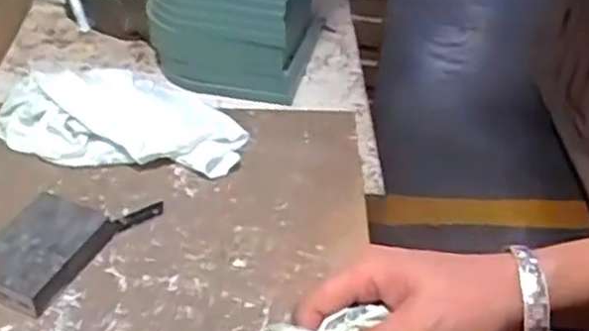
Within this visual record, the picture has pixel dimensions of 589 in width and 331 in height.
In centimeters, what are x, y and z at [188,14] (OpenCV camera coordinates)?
(-11.5, -16.5, 79.0)

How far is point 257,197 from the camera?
0.671 metres

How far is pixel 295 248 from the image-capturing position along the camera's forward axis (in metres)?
0.617

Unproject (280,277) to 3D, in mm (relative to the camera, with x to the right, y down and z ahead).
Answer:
(-12, 91, 590)

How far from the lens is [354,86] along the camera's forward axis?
0.846 metres

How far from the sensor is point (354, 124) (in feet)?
2.510

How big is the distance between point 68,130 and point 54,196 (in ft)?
0.303

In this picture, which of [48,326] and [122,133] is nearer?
[48,326]

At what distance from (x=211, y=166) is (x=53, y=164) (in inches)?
6.07

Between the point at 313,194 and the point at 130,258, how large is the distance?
0.178 meters

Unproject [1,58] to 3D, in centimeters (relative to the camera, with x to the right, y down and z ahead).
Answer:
(-35.9, -13.1, 88.7)

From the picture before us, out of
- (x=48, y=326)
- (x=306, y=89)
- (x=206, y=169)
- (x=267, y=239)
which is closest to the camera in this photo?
(x=48, y=326)

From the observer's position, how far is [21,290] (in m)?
0.543

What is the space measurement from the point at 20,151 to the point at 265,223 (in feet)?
0.864

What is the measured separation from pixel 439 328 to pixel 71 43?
72.6cm

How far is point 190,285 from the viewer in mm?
584

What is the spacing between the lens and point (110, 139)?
0.700 metres

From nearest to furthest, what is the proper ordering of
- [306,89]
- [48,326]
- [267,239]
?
1. [48,326]
2. [267,239]
3. [306,89]

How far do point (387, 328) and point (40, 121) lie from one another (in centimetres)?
48.4

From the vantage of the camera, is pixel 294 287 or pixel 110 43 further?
pixel 110 43

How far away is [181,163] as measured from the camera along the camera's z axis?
700mm

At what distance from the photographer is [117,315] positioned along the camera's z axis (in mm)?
555

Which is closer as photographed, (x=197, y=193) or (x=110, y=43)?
(x=197, y=193)
